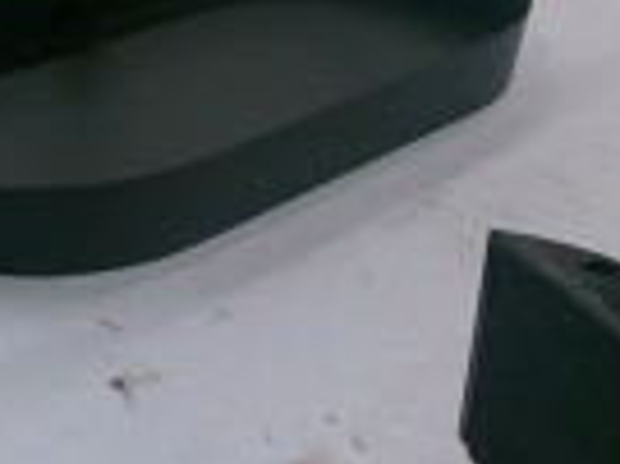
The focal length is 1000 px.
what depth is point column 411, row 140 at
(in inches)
14.5 in
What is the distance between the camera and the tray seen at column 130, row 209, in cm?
27.6 cm
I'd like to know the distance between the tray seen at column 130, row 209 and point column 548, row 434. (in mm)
191 mm
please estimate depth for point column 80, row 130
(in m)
0.352 m
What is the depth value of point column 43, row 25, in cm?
40.7 cm
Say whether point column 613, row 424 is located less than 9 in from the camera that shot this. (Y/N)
Y
